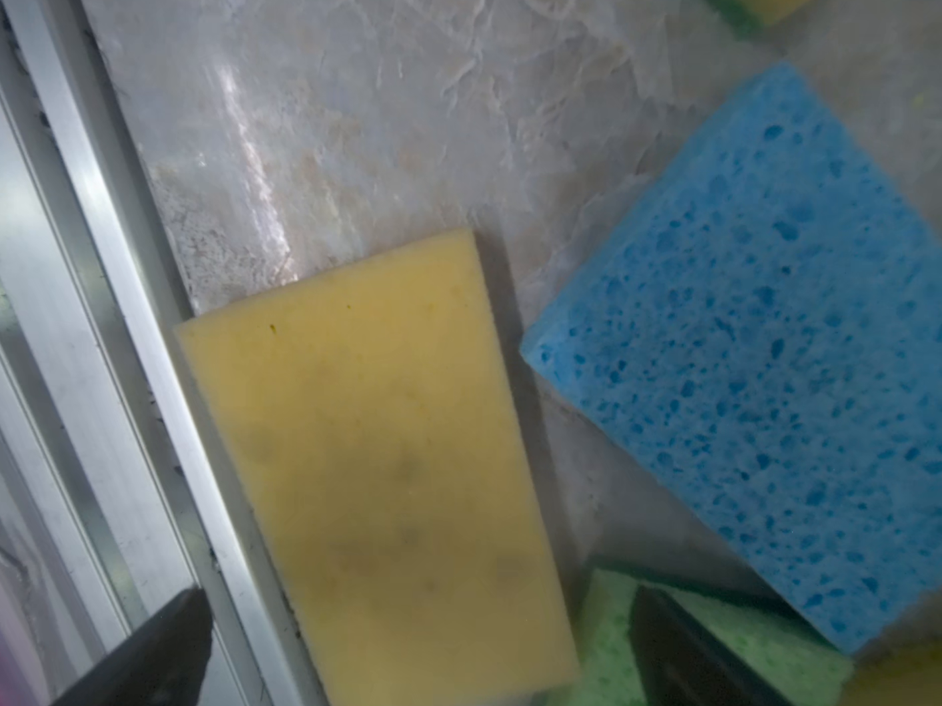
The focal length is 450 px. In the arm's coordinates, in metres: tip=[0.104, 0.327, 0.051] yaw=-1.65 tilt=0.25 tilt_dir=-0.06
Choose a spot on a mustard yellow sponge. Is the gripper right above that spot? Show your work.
Mustard yellow sponge: pixel (376, 476)
Going straight down, the gripper lands at: (430, 541)
Gap right in the image ≈ -0.013 m
Gap up in the image ≈ 0.017 m
Image right, in the arm's axes = (cos(yaw), sin(yaw)) = (cos(-1.65), sin(-1.65)) = (-0.079, -0.997)
Image up, in the arm's axes = (-sin(yaw), cos(yaw)) = (0.997, -0.079)
Move = gap right * image right + gap up * image up = -0.013 * (-0.079, -0.997) + 0.017 * (0.997, -0.079) = (0.018, 0.012) m
Goal = tip + move = (0.104, 0.327) + (0.018, 0.012) = (0.122, 0.339) m
Length of the move = sqrt(0.018^2 + 0.012^2) = 0.022 m
Lined up (within 0.02 m)? 0.022 >= 0.02, so no
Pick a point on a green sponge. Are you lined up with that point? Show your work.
Green sponge: pixel (582, 699)
Going straight down, the gripper lands at: (430, 541)
Gap right in the image ≈ 0.045 m
Gap up in the image ≈ -0.049 m
Image right, in the arm's axes = (cos(yaw), sin(yaw)) = (cos(-1.65), sin(-1.65)) = (-0.079, -0.997)
Image up, in the arm's axes = (-sin(yaw), cos(yaw)) = (0.997, -0.079)
Move = gap right * image right + gap up * image up = 0.045 * (-0.079, -0.997) + (-0.049) * (0.997, -0.079) = (-0.052, -0.041) m
Goal = tip + move = (0.104, 0.327) + (-0.052, -0.041) = (0.052, 0.286) m
Length of the move = sqrt((-0.052)^2 + (-0.041)^2) = 0.066 m
Lined up (within 0.02 m)? 0.066 >= 0.02, so no
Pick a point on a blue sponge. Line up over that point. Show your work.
Blue sponge: pixel (785, 373)
Going straight down, the gripper lands at: (430, 541)
Gap right in the image ≈ 0.087 m
Gap up in the image ≈ 0.044 m
Image right, in the arm's axes = (cos(yaw), sin(yaw)) = (cos(-1.65), sin(-1.65)) = (-0.079, -0.997)
Image up, in the arm's axes = (-sin(yaw), cos(yaw)) = (0.997, -0.079)
Move = gap right * image right + gap up * image up = 0.087 * (-0.079, -0.997) + 0.044 * (0.997, -0.079) = (0.037, -0.090) m
Goal = tip + move = (0.104, 0.327) + (0.037, -0.090) = (0.141, 0.237) m
Length of the move = sqrt(0.037^2 + (-0.090)^2) = 0.097 m
Lined up before the move (within 0.02 m)? 0.097 >= 0.02, so no
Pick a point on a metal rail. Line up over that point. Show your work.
Metal rail: pixel (126, 346)
Going straight down, the gripper lands at: (430, 541)
Gap right in the image ≈ -0.085 m
Gap up in the image ≈ 0.045 m
Image right, in the arm's axes = (cos(yaw), sin(yaw)) = (cos(-1.65), sin(-1.65)) = (-0.079, -0.997)
Image up, in the arm's axes = (-sin(yaw), cos(yaw)) = (0.997, -0.079)
Move = gap right * image right + gap up * image up = -0.085 * (-0.079, -0.997) + 0.045 * (0.997, -0.079) = (0.052, 0.081) m
Goal = tip + move = (0.104, 0.327) + (0.052, 0.081) = (0.156, 0.408) m
Length of the move = sqrt(0.052^2 + 0.081^2) = 0.096 m
Lined up before the move (within 0.02 m)? 0.096 >= 0.02, so no
